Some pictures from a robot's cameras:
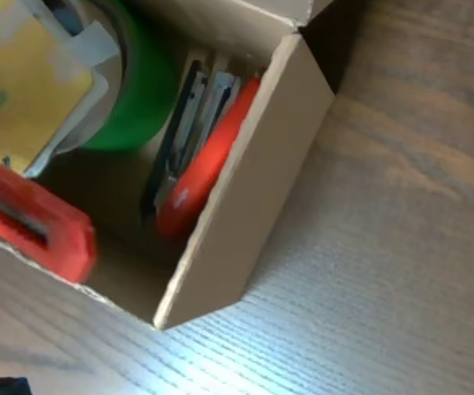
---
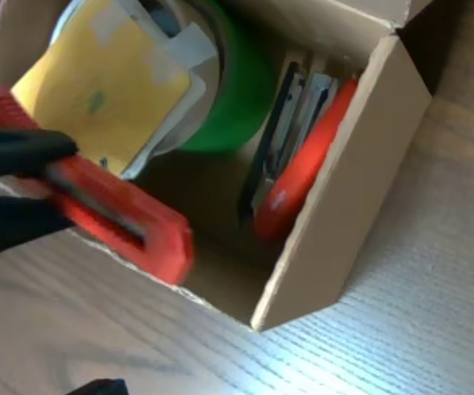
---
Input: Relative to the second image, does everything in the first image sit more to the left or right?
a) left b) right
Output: a
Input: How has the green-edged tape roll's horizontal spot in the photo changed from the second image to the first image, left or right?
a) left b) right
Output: a
